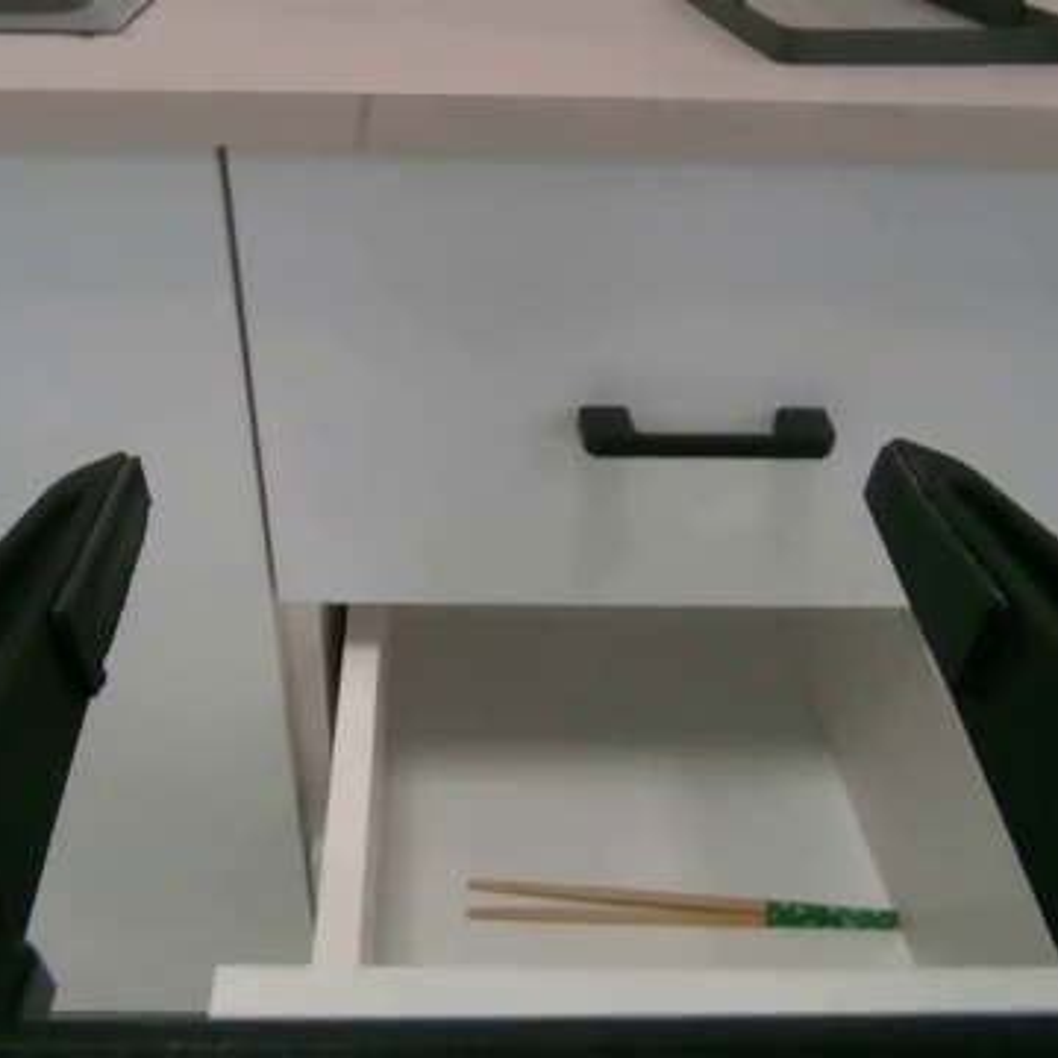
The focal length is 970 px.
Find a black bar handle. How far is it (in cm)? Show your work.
Position in the image: (709, 436)
Endpoints: (580, 433), (836, 433)
Apparent size = 836 - 580 = 256 px
True size ~ 10.3 cm
Distance = focal length * true size / apparent size = 970 * 10.3 / 256 = 39.0 cm
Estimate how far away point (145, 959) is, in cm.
63.5
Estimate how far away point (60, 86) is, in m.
0.301
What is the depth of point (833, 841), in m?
0.560
